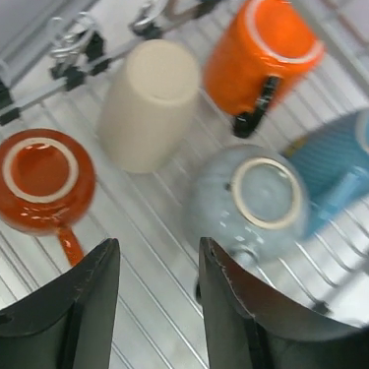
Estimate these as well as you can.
Of the small dark red mug near (x=40, y=179) and the point at (x=275, y=94), the one with the larger depth is the point at (x=275, y=94).
The 3D distance between the orange mug near (x=261, y=50) and the beige tumbler near (x=149, y=104) comes to 121 mm.
Between the point at (x=263, y=166) and the point at (x=324, y=62), the greater distance from the camera belongs to the point at (x=324, y=62).
Seen from the camera, the teal-blue mug near (x=352, y=158) lies at a depth of 302 mm.
For the orange mug near (x=261, y=50) versus the point at (x=312, y=266), the deeper object is the point at (x=312, y=266).
The pale grey-blue mug near (x=249, y=203) sits 274 mm from the camera.
The beige tumbler near (x=149, y=104) sits 259 mm from the camera.
Straight-line distance, the point at (x=312, y=266) to the pale grey-blue mug near (x=249, y=203): 189 mm.
